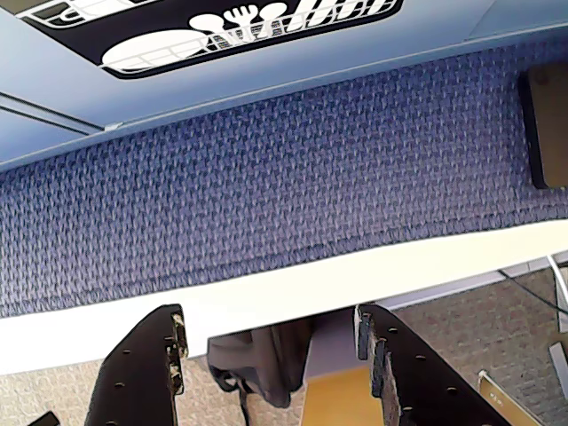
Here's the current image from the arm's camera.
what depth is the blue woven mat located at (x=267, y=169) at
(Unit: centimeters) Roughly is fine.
35
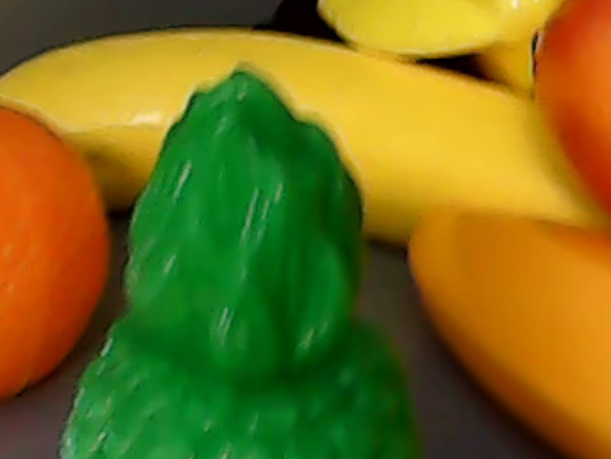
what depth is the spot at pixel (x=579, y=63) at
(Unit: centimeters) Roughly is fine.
17
